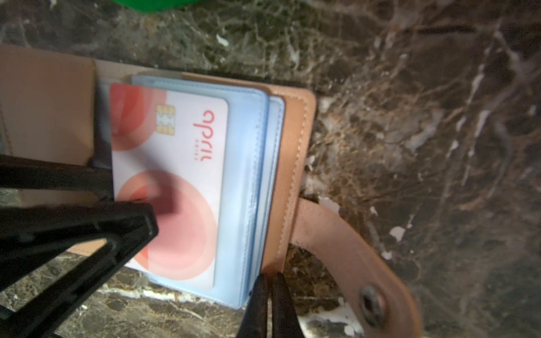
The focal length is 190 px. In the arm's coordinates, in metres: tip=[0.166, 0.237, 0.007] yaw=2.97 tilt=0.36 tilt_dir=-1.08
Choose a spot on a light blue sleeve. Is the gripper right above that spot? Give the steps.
Light blue sleeve: pixel (248, 175)
Going straight down, the gripper lands at: (268, 282)
Error right in the picture ≈ -0.006 m
Error up in the picture ≈ 0.053 m
Picture right, in the arm's axes = (cos(yaw), sin(yaw)) = (cos(2.97), sin(2.97)) = (-0.985, 0.171)
Picture up, in the arm's axes = (-sin(yaw), cos(yaw)) = (-0.171, -0.985)
Move = error right × picture right + error up × picture up = -0.006 × (-0.985, 0.171) + 0.053 × (-0.171, -0.985) = (-0.003, -0.053) m
Target = tip + move = (0.166, 0.237) + (-0.003, -0.053) = (0.163, 0.184) m
Length of the move = √((-0.003)² + (-0.053)²) = 0.053 m
Lined up (within 0.02 m)? 0.053 ≥ 0.02, so no
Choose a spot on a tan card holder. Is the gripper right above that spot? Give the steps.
Tan card holder: pixel (292, 175)
Going straight down, the gripper lands at: (268, 282)
Error right in the picture ≈ 0.010 m
Error up in the picture ≈ 0.053 m
Picture right, in the arm's axes = (cos(yaw), sin(yaw)) = (cos(2.97), sin(2.97)) = (-0.985, 0.171)
Picture up, in the arm's axes = (-sin(yaw), cos(yaw)) = (-0.171, -0.985)
Move = error right × picture right + error up × picture up = 0.010 × (-0.985, 0.171) + 0.053 × (-0.171, -0.985) = (-0.019, -0.050) m
Target = tip + move = (0.166, 0.237) + (-0.019, -0.050) = (0.147, 0.187) m
Length of the move = √((-0.019)² + (-0.050)²) = 0.053 m
Lined up (within 0.02 m)? 0.053 ≥ 0.02, so no
